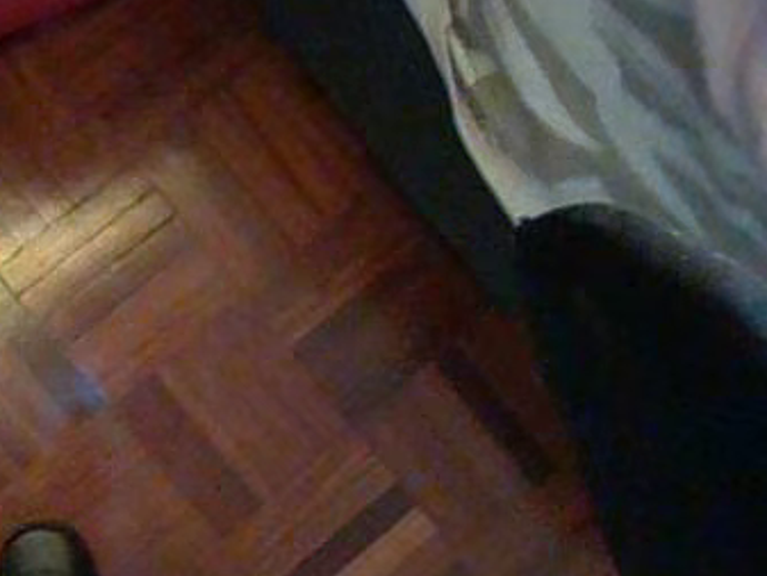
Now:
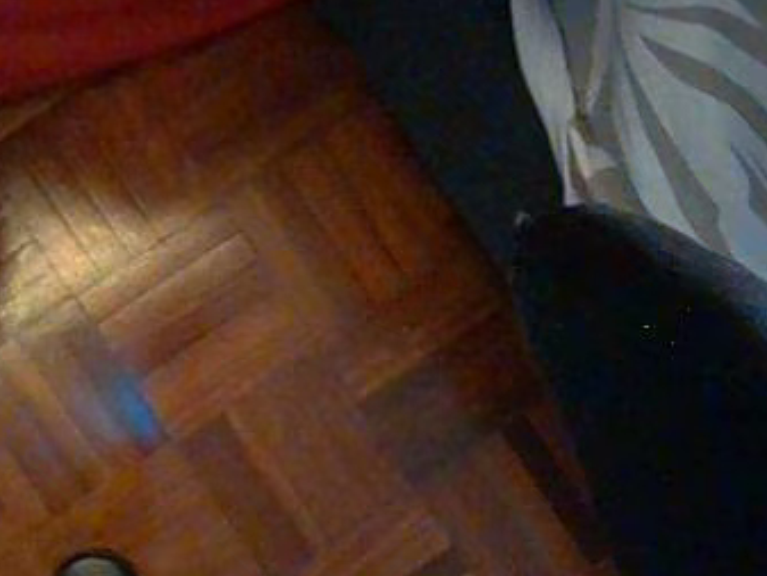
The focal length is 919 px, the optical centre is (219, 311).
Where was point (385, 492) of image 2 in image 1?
[325, 435]
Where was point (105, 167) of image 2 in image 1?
[13, 136]
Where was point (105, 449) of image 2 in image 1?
[39, 420]
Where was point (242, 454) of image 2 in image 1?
[179, 411]
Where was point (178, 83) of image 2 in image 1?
[78, 45]
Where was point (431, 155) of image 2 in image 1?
[335, 93]
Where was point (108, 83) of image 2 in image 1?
[7, 51]
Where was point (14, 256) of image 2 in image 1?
out of view
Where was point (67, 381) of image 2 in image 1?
out of view
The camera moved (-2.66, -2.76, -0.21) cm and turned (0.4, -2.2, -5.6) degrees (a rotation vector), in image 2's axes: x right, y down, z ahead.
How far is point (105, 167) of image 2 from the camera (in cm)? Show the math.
In image 1: (13, 136)
Lens distortion: small
Without the rotation = (13, 136) rotated by (-0.4, 2.2, 5.6) degrees = (67, 127)
Shift in y = 127 − 167 = -40 px
Pixels from centre = 127 − 311 = -184 px
Depth = (focal length × move down − pixels from centre × move ahead) ÷ shift = (919 × (-2.76) − (-184) × (-0.21)) ÷ (-40) = (-2536.44 − 38.64) ÷ (-40) = -2575.08 ÷ (-40) = 64.4 cm
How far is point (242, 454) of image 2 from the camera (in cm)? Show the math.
In image 1: (179, 411)
Lens distortion: small
Without the rotation = (179, 411) rotated by (-0.4, 2.2, 5.6) degrees = (204, 415)
Shift in y = 415 − 454 = -39 px
Pixels from centre = 415 − 311 = 104 px
Depth = (focal length × move down − pixels from centre × move ahead) ÷ shift = (919 × (-2.76) − 104 × (-0.21)) ÷ (-39) = (-2536.44 − (-21.84)) ÷ (-39) = -2514.6 ÷ (-39) = 64.5 cm
